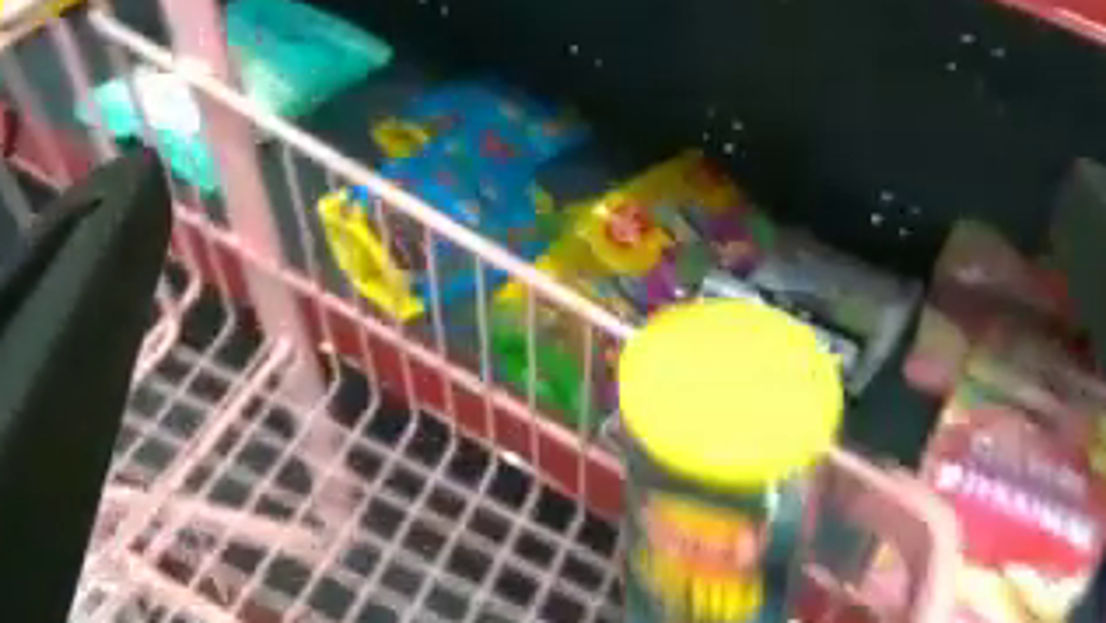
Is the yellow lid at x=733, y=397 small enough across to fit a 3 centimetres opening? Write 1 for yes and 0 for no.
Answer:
0
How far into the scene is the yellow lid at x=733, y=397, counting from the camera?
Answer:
35.5 centimetres from the camera.
